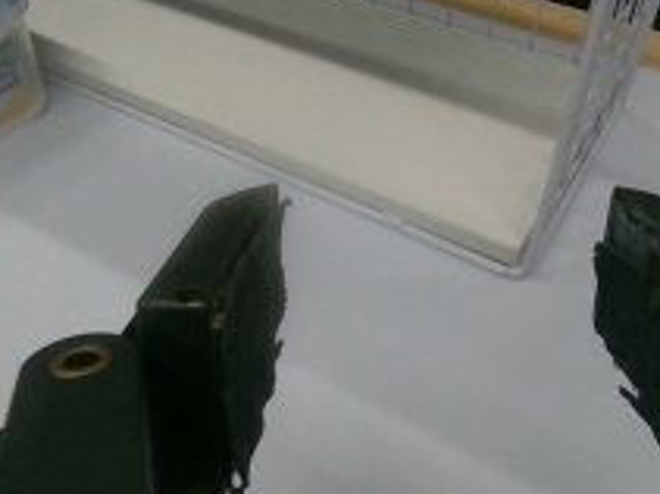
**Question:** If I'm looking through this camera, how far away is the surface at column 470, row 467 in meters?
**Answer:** Approximately 0.213 meters.

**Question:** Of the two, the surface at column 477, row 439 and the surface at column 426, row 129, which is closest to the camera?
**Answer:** The surface at column 477, row 439.

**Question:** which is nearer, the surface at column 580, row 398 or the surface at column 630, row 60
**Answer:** The surface at column 580, row 398.

